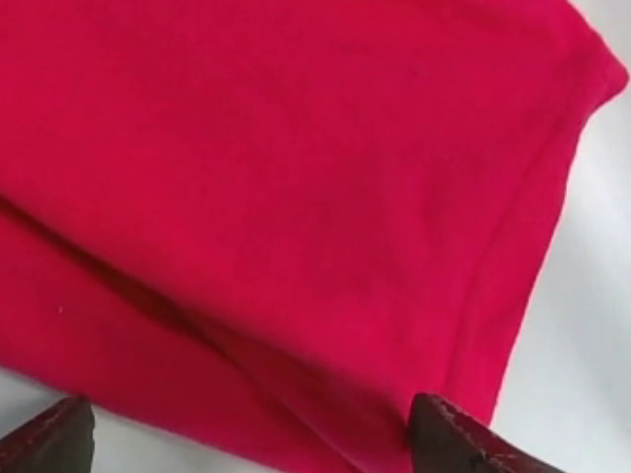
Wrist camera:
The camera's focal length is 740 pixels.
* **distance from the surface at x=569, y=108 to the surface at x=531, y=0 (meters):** 0.03
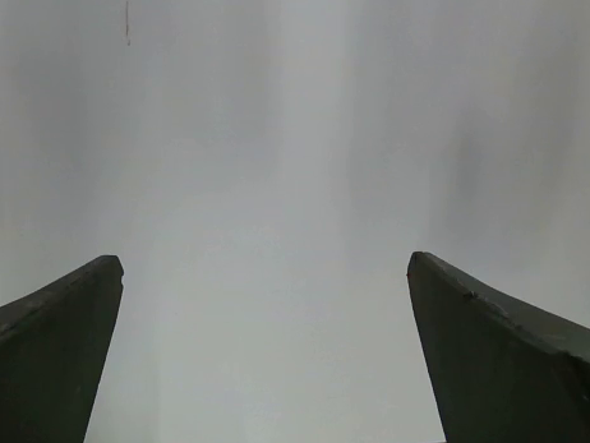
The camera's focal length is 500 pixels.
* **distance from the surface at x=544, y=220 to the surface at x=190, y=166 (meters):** 0.27
